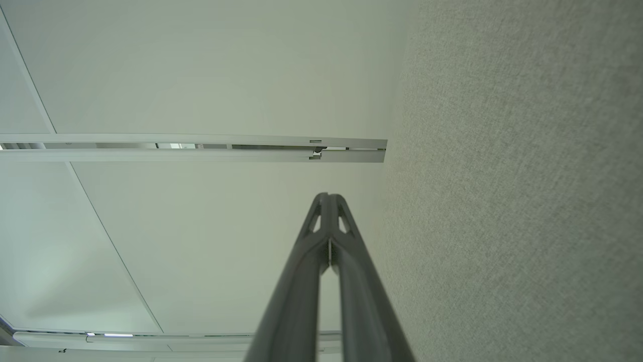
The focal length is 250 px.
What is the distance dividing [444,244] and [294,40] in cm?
45.0

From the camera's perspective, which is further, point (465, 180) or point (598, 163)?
point (465, 180)

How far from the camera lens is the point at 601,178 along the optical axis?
4.29 inches

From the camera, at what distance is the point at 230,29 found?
0.470 metres

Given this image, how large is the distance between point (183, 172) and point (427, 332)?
59.2 centimetres

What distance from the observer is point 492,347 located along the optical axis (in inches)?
6.88

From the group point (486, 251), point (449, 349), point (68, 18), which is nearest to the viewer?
point (486, 251)

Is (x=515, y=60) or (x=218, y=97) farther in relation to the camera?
(x=218, y=97)

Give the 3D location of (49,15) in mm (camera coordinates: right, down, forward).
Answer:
(-509, -306, 431)

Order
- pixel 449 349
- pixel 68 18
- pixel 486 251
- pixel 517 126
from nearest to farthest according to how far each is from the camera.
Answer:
pixel 517 126 < pixel 486 251 < pixel 449 349 < pixel 68 18

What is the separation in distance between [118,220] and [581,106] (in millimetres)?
894

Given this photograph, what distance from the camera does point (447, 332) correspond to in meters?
0.232

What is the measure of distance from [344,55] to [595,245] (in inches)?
19.55

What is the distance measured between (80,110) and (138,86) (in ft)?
0.511

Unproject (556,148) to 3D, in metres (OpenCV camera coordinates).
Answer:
(0.127, -0.017, 0.130)

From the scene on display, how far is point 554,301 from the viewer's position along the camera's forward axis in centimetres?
13.0

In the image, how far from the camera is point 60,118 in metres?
0.529

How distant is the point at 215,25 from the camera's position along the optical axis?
0.466m

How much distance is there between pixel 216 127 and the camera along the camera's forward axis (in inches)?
21.83

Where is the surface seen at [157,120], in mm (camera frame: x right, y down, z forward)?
(-361, -129, 542)

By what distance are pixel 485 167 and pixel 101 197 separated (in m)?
0.830

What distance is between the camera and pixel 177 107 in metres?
0.530
